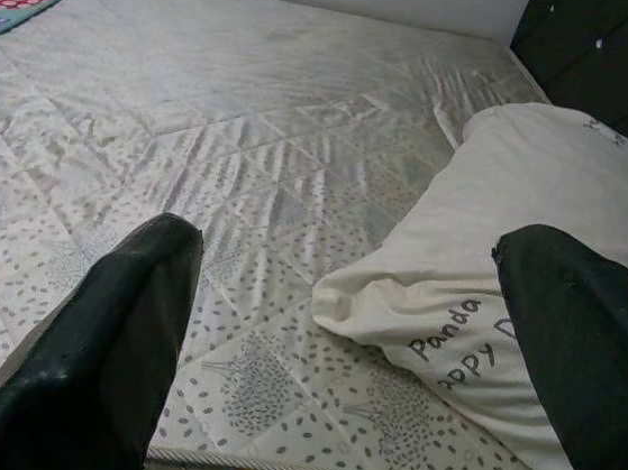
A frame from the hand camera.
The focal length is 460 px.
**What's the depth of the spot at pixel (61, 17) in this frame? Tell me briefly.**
I'd estimate 106.1 cm.

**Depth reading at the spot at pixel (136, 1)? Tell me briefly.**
It's about 121.6 cm away.

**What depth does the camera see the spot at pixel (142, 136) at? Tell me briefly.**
76.6 cm from the camera.

